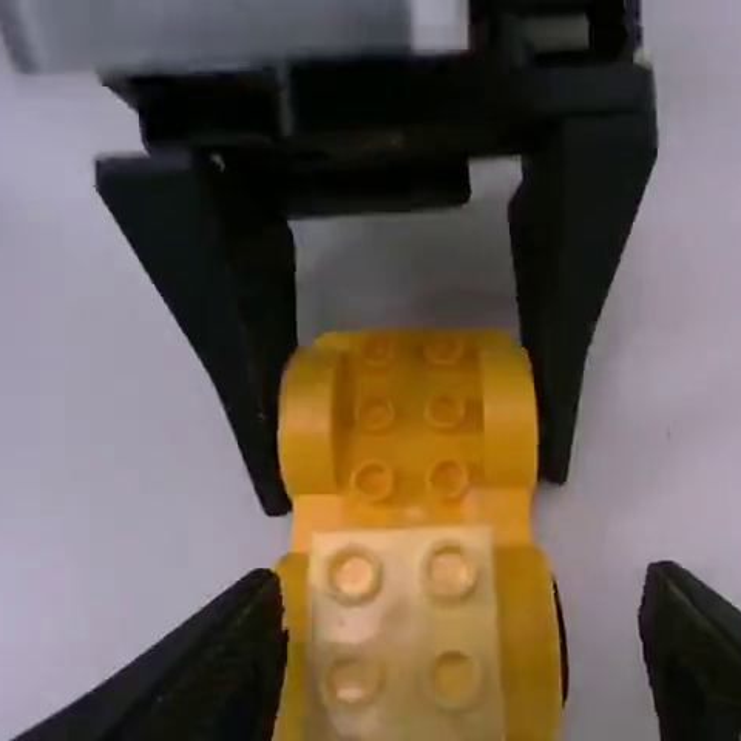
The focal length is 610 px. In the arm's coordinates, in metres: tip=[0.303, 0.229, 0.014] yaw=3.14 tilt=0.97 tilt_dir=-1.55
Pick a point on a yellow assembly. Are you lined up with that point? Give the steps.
Yellow assembly: at (423, 624)
Spot straight below the gripper: (469, 610)
Offset right in the image ≈ -0.008 m
Offset up in the image ≈ -0.002 m
Image right, in the arm's axes = (cos(yaw), sin(yaw)) = (cos(3.14), sin(3.14)) = (-1.000, 0.002)
Image up, in the arm's axes = (-sin(yaw), cos(yaw)) = (-0.002, -1.000)
Move = offset right · image right + offset up · image up = -0.008 · (-1.000, 0.002) + (-0.002) · (-0.002, -1.000) = (0.008, 0.002) m
Goal = tip + move = (0.303, 0.229) + (0.008, 0.002) = (0.311, 0.231) m
Length of the move = √(0.008² + 0.002²) = 0.008 m
Lined up (within 0.02 m)? 0.008 < 0.02, so yes
